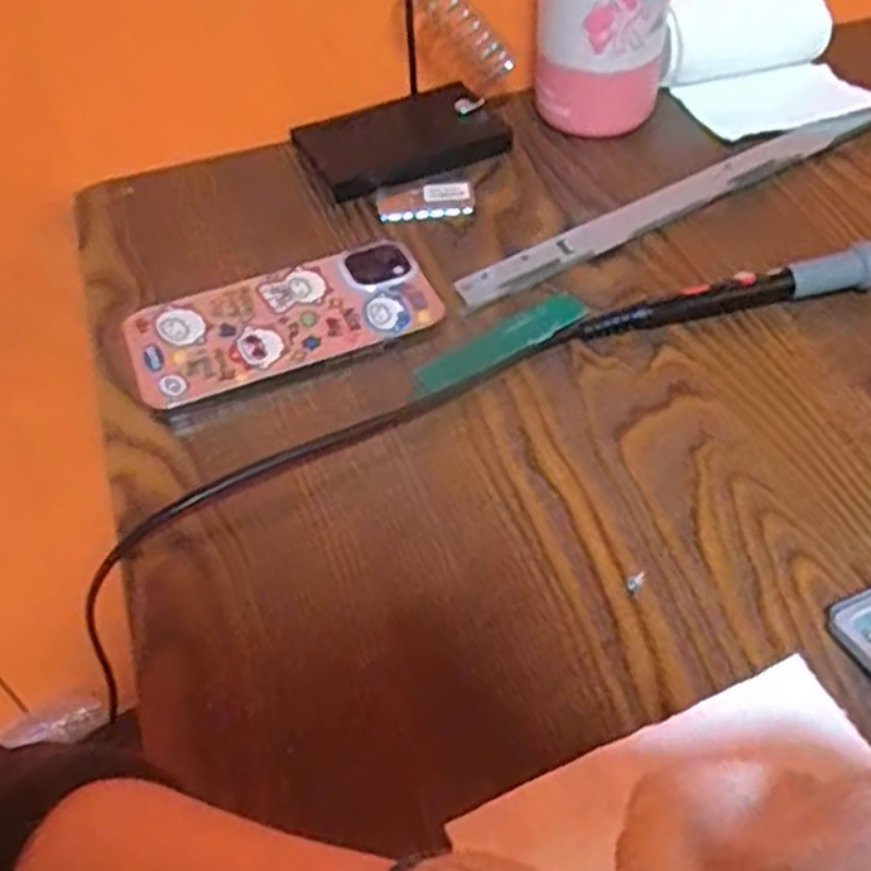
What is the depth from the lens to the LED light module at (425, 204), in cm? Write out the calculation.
Edges: (375, 205), (475, 197)
Physical size parallel to the image plane ≈ 5.5 cm
Size in pixels = √((475 − 375)² + (205 − 197)²) = 100 px
Focal length ≈ 900 px
Depth = focal length × physical size / size in pixels = 900 × 5.5 / 100 = 49.5 cm
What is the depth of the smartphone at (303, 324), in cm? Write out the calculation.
Edges: (132, 368), (428, 280)
Physical size parallel to the image plane ≈ 14.8 cm
Size in pixels = √((428 − 132)² + (368 − 280)²) = 309 px
Depth = focal length × physical size / size in pixels = 900 × 14.8 / 309 = 43.1 cm
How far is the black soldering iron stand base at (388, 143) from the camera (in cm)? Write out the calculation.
Edges: (310, 167), (497, 114)
Physical size parallel to the image plane ≈ 11.4 cm
Size in pixels = √((497 − 310)² + (167 − 114)²) = 194 px
Depth = focal length × physical size / size in pixels = 900 × 11.4 / 194 = 52.9 cm
